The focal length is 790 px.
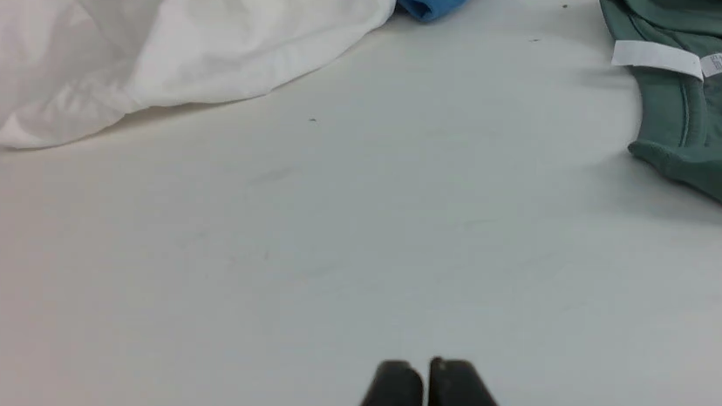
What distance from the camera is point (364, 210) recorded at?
1.145ft

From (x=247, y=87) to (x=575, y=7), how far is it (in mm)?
207

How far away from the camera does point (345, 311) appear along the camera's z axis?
11.93 inches

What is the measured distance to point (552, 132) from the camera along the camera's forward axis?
38.0 cm

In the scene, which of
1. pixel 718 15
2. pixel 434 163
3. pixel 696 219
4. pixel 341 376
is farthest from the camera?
pixel 718 15

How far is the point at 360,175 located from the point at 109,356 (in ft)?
0.448

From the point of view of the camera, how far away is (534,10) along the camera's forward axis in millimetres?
480

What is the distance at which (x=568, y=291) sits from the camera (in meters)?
0.299

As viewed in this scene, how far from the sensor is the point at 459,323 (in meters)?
0.292

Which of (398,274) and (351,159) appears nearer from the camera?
(398,274)

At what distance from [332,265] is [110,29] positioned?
0.760 feet

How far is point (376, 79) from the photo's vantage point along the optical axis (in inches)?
17.13

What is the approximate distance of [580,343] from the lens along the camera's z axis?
27.9cm

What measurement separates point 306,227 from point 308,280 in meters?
0.032

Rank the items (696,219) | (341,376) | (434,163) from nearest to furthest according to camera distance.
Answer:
(341,376) < (696,219) < (434,163)

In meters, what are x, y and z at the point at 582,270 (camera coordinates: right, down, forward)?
(0.087, 0.027, 0.307)

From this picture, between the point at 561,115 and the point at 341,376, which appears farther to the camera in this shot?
the point at 561,115

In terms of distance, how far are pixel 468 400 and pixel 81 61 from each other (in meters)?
0.407

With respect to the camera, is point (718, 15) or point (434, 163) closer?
point (434, 163)

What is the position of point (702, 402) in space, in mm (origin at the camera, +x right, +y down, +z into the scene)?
(113, 66, 254)

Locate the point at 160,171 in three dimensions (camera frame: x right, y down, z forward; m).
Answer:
(-0.096, -0.015, 0.388)

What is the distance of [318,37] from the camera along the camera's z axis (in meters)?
0.453

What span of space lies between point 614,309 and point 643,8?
0.233m
